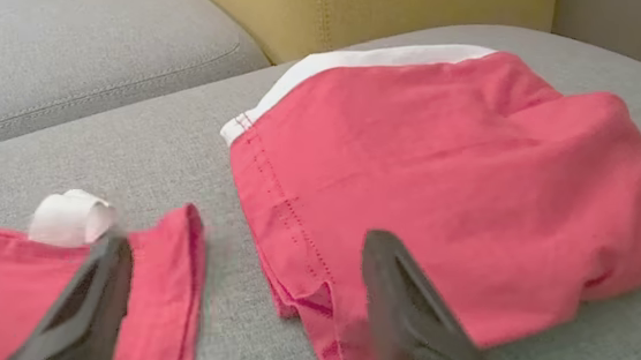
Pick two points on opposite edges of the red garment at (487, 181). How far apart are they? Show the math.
Actual size ~ 15.6 cm
Edge pixels: (261, 257), (639, 132)
Apparent size = sqrt((639 - 261)**2 + (257 - 132)**2) = 398 px
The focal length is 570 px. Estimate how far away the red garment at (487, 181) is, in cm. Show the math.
Distance = focal length * actual size / apparent size = 570 * 15.6 / 398 = 22.3 cm
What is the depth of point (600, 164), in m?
0.21
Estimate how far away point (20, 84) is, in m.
0.58
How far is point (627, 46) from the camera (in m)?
0.57
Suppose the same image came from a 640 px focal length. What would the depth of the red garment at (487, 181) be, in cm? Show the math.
Distance = focal length * actual size / apparent size = 640 * 15.6 / 398 = 25.1 cm
